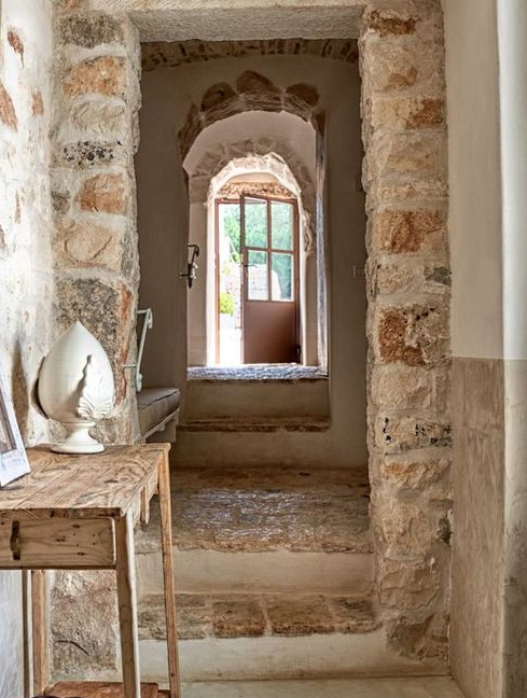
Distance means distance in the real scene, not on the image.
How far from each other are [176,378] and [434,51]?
257 centimetres

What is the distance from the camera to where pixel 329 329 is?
14.3ft

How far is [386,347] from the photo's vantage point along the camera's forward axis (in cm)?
256

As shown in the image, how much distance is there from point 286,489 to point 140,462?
1.89 m

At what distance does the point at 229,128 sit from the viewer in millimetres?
6116

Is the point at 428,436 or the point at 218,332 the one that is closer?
the point at 428,436

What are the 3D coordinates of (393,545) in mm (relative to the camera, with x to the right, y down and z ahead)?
(410, 620, 2520)

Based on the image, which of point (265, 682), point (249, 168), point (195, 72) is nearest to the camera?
point (265, 682)

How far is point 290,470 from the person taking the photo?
13.7 feet

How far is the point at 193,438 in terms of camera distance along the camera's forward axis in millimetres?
4338

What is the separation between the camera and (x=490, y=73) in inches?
82.0

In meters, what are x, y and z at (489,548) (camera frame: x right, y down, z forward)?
(0.60, 0.53, 2.13)

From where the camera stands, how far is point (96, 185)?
2555 millimetres

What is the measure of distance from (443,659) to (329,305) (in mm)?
2238

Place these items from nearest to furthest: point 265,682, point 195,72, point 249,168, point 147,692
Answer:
point 147,692 < point 265,682 < point 195,72 < point 249,168

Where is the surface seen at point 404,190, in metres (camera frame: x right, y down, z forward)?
(0.44, -0.50, 2.55)

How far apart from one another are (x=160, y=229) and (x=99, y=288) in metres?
2.06

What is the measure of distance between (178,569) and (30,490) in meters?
1.37

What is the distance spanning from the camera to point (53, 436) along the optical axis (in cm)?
249

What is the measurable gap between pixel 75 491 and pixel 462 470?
1.34 meters

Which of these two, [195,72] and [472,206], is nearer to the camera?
[472,206]

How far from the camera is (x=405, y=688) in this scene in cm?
241
